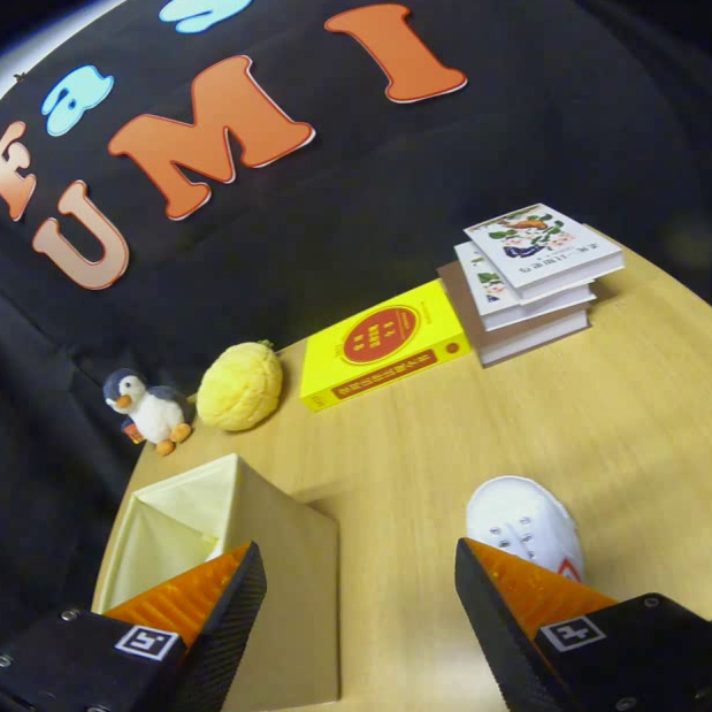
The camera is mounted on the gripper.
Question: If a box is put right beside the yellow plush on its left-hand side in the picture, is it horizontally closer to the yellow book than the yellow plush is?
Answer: No.

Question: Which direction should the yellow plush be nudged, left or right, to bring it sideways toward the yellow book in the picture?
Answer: Right.

